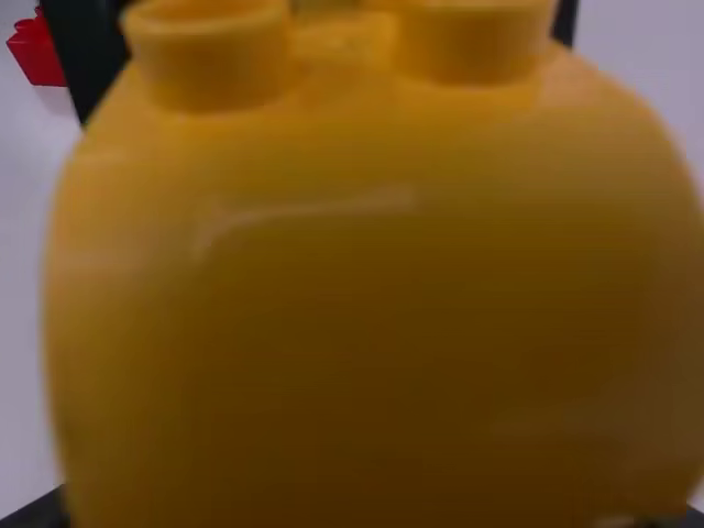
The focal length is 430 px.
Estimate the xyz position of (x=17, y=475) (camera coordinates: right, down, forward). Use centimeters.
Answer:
(-7.6, 4.7, 9.7)

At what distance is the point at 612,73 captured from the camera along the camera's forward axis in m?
0.20

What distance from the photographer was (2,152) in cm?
16.8

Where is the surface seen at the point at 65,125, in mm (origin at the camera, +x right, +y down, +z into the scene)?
(-121, -60, 179)

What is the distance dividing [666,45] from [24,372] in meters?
0.31

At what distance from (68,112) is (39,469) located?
152 millimetres

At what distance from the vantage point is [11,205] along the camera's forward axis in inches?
5.91

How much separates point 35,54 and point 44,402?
0.15 metres

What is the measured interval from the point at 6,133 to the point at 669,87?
0.29 metres

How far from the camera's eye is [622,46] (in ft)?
0.73

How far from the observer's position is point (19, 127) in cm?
17.8

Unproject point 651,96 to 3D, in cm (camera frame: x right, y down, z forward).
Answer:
(13.5, -7.8, 19.3)

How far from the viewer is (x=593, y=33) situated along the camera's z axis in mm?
232

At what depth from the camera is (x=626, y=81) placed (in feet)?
0.66

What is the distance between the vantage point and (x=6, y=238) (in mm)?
141

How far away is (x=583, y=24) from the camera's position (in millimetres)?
239
